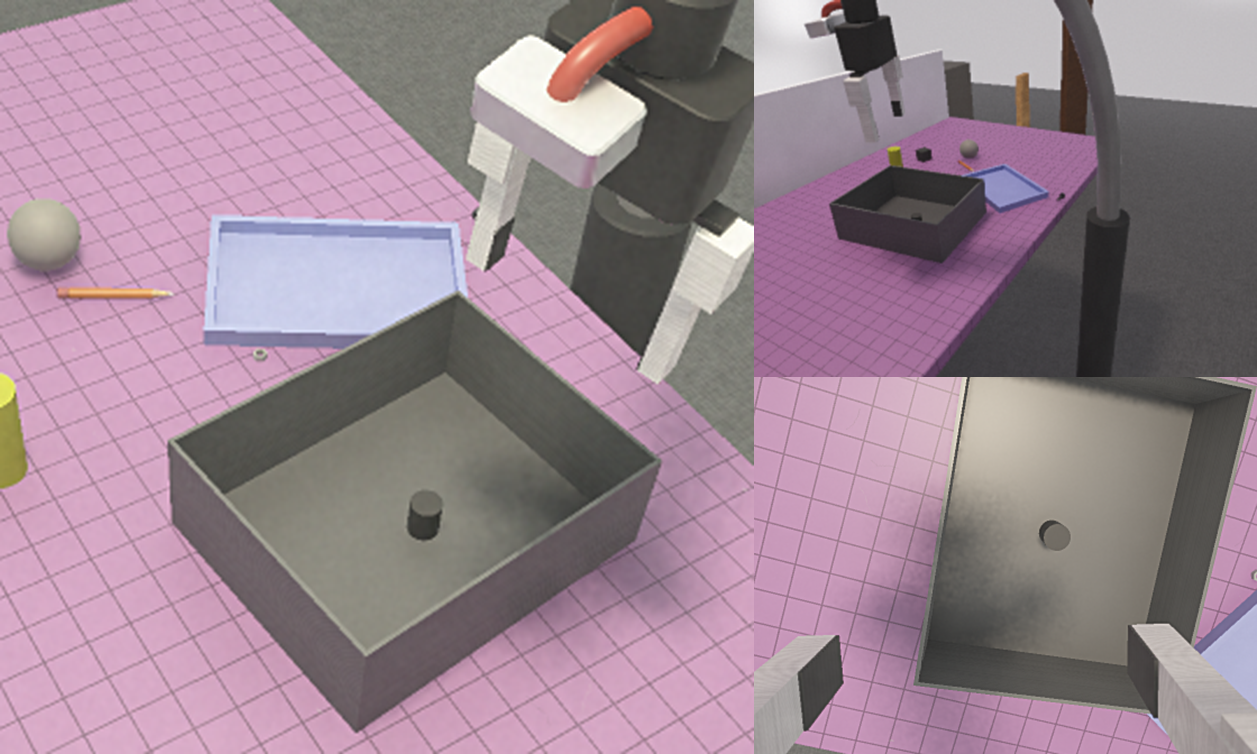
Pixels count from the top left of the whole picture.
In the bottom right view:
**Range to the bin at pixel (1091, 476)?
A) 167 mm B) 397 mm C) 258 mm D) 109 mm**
B) 397 mm

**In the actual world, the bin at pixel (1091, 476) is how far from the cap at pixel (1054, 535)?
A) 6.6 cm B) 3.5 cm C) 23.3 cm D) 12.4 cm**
A) 6.6 cm

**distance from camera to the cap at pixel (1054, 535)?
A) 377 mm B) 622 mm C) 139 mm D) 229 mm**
A) 377 mm

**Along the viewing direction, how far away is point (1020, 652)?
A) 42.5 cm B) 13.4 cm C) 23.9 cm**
A) 42.5 cm

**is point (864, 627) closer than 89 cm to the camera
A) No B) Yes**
B) Yes

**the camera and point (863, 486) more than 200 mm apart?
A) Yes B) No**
A) Yes

